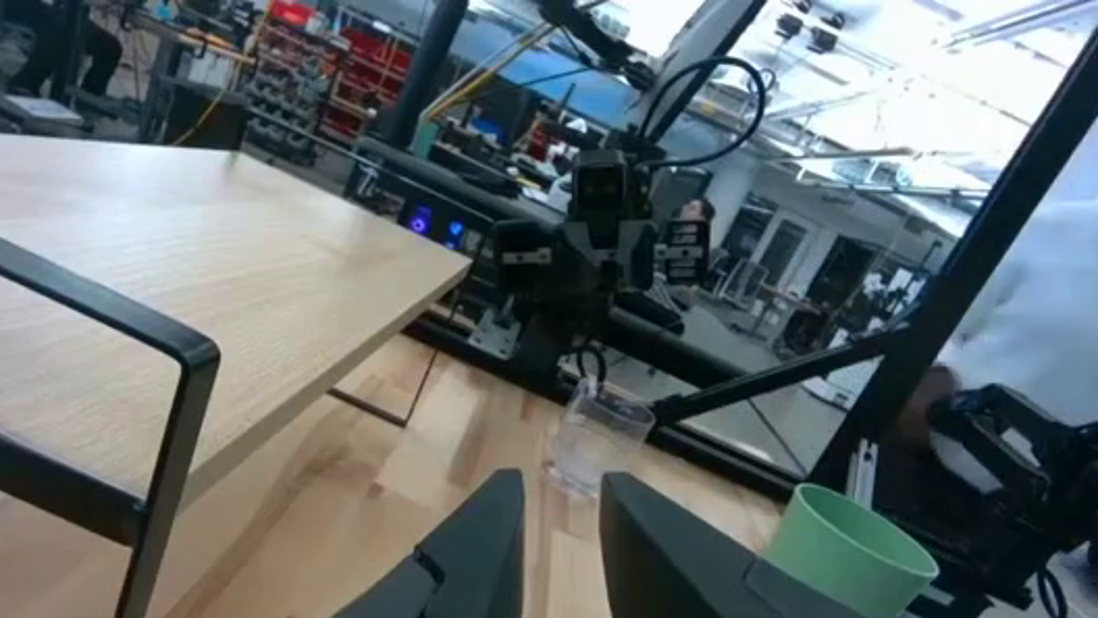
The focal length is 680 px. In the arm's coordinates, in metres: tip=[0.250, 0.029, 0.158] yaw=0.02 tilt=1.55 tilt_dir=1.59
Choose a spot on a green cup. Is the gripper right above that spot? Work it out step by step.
Green cup: pixel (841, 548)
Where the gripper would land: below the image
Offset right in the image ≈ 0.234 m
Offset up in the image ≈ 0.228 m
Image right, in the arm's axes = (cos(yaw), sin(yaw)) = (cos(0.02), sin(0.02)) = (1.000, 0.020)
Image up, in the arm's axes = (-sin(yaw), cos(yaw)) = (-0.020, 1.000)
Move = offset right × image right + offset up × image up = 0.234 × (1.000, 0.020) + 0.228 × (-0.020, 1.000) = (0.229, 0.233) m
New position = tip + move = (0.250, 0.029) + (0.229, 0.233) = (0.479, 0.262) m
Distance to move = √(0.229² + 0.233²) = 0.327 m
Lined up (within 0.02 m)? 0.327 ≥ 0.02, so no
